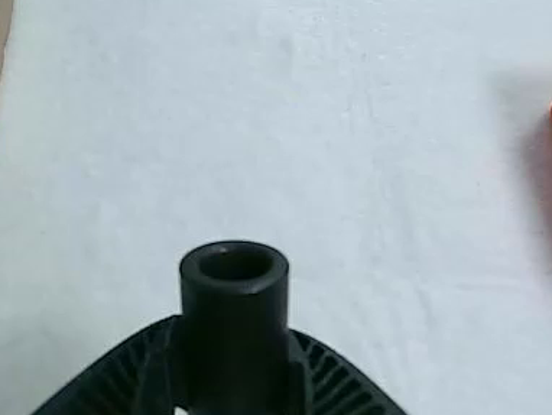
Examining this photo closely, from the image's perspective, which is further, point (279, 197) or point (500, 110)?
point (500, 110)

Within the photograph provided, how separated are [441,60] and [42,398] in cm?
22.0

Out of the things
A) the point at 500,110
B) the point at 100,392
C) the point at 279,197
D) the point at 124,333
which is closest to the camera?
the point at 100,392

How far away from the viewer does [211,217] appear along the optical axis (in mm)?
246

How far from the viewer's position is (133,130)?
0.265 meters

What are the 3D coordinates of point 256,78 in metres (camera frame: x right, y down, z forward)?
(-0.009, -0.056, 0.287)

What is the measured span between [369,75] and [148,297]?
142 millimetres

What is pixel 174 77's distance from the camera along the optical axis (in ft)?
0.928

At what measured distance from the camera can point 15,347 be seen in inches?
8.27

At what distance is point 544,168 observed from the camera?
0.274 meters

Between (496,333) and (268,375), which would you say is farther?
(496,333)

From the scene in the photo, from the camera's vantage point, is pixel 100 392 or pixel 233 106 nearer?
pixel 100 392

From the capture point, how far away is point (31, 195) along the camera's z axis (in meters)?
0.244

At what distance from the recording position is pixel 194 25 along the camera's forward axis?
301 mm

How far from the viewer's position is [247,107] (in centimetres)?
27.8

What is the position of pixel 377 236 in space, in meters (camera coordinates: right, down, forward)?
(0.039, 0.011, 0.248)

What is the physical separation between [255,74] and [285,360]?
183mm

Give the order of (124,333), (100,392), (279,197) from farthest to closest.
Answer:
(279,197) → (124,333) → (100,392)

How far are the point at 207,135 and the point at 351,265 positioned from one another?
3.18 inches

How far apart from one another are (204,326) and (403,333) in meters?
0.123

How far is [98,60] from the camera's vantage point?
0.284 meters

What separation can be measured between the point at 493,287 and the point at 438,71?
0.108 m

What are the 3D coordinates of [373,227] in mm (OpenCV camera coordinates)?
(37, 8, 250)
